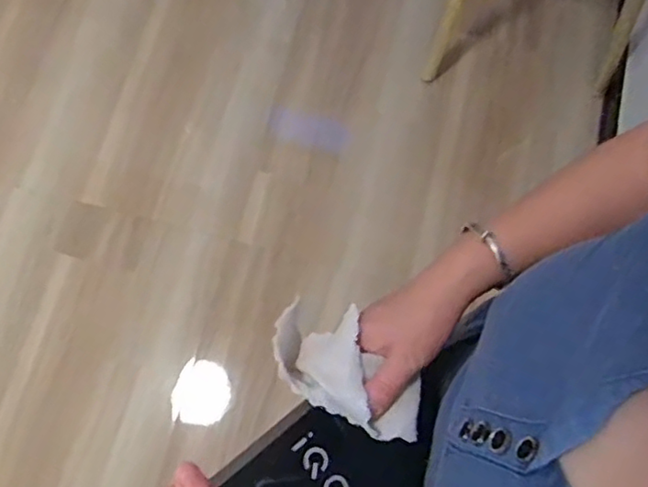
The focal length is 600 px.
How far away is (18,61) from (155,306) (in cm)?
96.7

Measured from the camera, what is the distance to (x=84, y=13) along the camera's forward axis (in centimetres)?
181.7

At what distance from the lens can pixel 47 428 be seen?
134.9cm

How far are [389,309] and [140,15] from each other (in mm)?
1713

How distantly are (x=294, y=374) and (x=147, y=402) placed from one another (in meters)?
1.109

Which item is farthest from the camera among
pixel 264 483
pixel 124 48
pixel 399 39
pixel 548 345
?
pixel 124 48

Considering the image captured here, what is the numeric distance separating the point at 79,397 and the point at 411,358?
1.187m

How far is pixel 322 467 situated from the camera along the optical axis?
386 mm

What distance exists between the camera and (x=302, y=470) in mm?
381

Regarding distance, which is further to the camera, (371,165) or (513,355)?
(371,165)

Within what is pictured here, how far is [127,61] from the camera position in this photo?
6.183 ft

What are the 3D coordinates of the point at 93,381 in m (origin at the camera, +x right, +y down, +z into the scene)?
(-0.536, 0.321, 1.392)

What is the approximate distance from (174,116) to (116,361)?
91.4 cm

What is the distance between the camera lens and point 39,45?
1.833m

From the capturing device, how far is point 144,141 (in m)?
2.003

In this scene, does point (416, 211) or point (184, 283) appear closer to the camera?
point (184, 283)

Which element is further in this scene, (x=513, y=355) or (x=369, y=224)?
(x=369, y=224)

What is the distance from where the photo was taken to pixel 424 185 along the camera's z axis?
195.8cm

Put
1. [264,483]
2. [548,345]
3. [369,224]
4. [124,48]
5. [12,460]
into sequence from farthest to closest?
[369,224], [124,48], [12,460], [264,483], [548,345]

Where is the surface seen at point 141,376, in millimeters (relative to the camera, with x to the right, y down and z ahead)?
(-433, 315, 1424)

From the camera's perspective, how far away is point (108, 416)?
4.562 ft

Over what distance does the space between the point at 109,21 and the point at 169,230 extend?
30.98 inches

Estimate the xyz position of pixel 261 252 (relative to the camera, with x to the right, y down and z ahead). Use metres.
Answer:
(-0.151, 0.021, 1.435)
